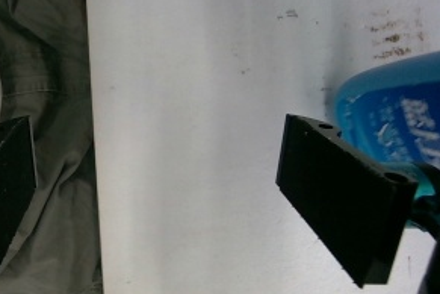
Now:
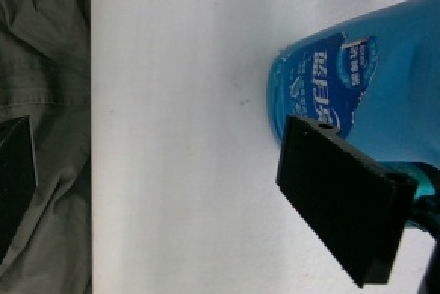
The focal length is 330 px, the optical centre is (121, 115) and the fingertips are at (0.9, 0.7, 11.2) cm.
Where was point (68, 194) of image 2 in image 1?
[73, 178]
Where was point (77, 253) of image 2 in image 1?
[85, 236]
